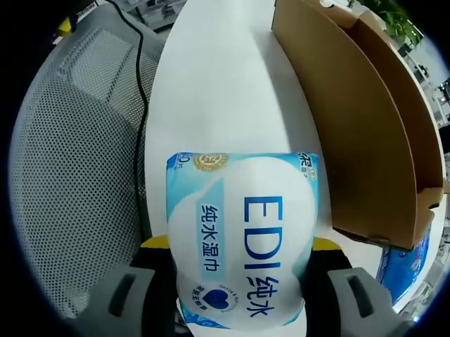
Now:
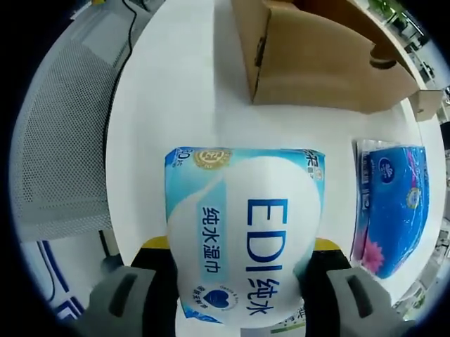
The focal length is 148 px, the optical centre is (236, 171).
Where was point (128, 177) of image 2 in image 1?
hidden
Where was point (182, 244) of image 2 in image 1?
moved
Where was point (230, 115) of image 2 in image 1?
hidden
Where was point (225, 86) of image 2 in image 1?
hidden
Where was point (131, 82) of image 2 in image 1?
hidden
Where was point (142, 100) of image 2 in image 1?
hidden
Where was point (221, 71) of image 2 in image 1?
hidden
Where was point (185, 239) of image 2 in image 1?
moved
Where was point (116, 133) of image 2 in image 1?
hidden
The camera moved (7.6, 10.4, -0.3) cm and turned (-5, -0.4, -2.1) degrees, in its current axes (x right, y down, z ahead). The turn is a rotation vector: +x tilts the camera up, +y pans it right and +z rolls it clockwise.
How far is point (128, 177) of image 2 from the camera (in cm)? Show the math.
Match in image 1: hidden, so can't triangulate
Depth ≈ 12.0 cm
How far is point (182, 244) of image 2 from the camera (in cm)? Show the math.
Match in image 1: it moved, so can't triangulate
Depth ≈ 6.0 cm
